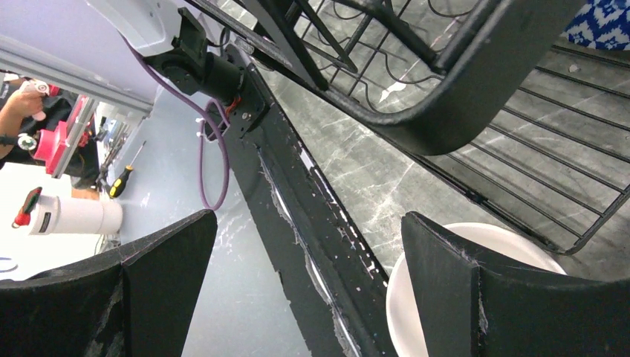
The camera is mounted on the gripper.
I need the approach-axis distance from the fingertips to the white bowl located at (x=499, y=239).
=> roughly 16 millimeters
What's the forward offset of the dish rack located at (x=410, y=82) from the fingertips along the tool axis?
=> roughly 206 millimeters
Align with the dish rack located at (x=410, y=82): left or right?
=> right
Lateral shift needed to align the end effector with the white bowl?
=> 115 millimeters right
